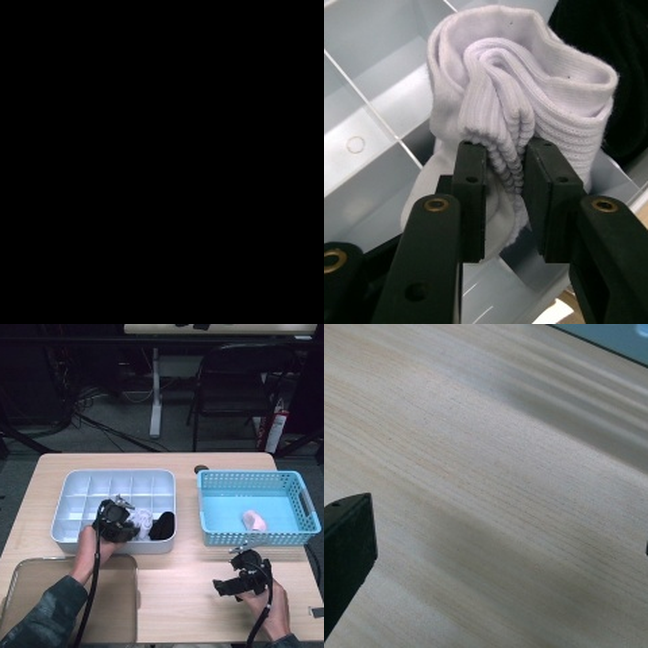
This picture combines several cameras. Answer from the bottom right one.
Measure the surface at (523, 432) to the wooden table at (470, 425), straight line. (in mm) 24 millimeters
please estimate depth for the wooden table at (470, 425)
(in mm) 135 millimeters
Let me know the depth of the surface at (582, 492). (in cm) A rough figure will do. 12 centimeters
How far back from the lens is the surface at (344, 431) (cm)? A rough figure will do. 14 centimeters
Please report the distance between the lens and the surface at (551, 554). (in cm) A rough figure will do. 12 centimeters
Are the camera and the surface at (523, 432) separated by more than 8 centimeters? yes
